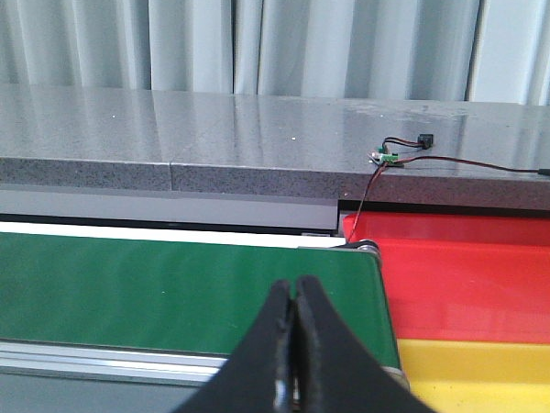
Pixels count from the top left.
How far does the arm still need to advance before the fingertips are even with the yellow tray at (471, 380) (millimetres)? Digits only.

191

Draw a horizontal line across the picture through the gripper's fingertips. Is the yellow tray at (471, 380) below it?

yes

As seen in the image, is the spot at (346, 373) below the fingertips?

yes

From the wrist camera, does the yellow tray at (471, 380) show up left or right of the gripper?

right

